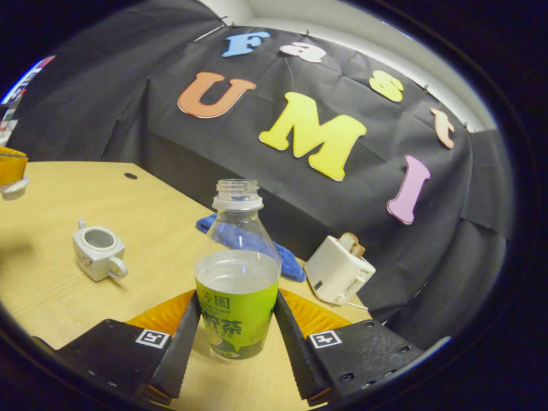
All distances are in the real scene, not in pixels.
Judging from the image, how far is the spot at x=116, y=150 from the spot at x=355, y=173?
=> 116.5 centimetres
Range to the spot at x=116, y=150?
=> 67.9 centimetres
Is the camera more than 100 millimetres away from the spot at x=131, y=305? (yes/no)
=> yes
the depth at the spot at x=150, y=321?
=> 6.4 centimetres
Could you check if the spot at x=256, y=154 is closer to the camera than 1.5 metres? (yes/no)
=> yes
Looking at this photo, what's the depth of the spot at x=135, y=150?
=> 67.9 centimetres
